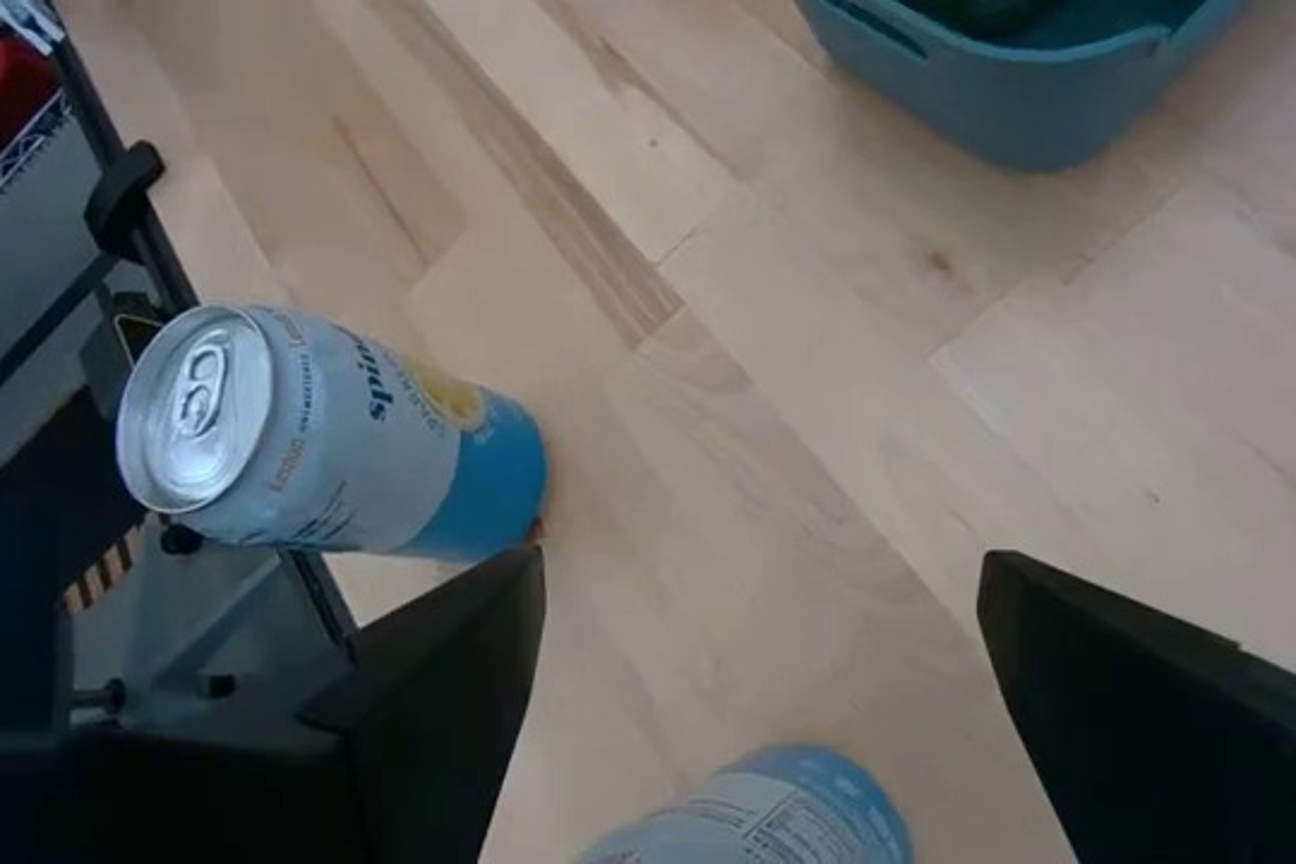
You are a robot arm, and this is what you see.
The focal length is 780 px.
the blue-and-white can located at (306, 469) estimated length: 13 centimetres.
